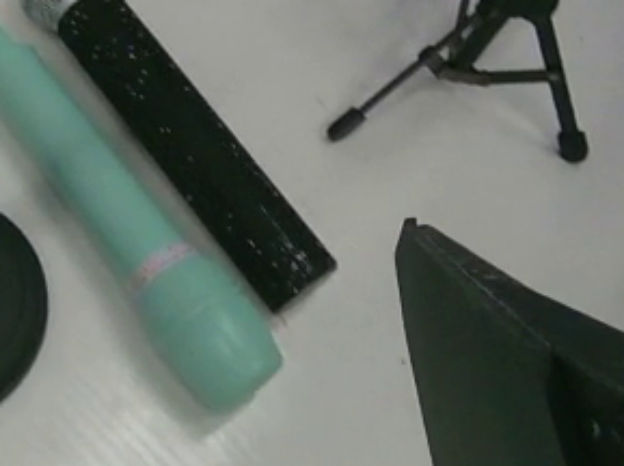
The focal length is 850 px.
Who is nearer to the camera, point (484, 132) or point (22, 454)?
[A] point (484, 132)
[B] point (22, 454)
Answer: B
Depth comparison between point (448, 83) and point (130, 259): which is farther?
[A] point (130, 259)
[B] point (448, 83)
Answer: B
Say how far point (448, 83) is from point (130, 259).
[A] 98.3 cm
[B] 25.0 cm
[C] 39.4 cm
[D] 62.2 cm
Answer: B
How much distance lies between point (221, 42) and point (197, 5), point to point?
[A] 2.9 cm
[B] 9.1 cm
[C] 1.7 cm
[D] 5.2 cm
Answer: A
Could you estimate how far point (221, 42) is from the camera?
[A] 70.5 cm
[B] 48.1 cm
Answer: B
